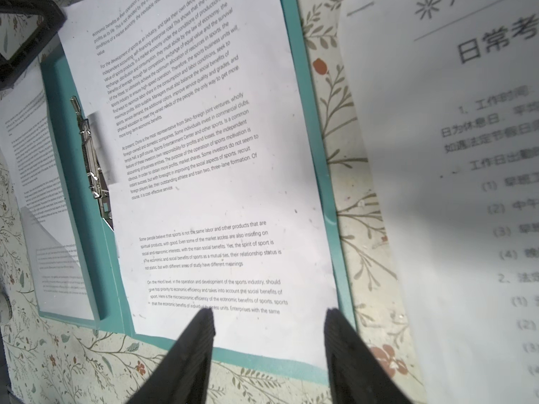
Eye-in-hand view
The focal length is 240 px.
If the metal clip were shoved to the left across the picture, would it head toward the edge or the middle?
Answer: The edge
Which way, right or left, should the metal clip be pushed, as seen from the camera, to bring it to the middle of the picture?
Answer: Right
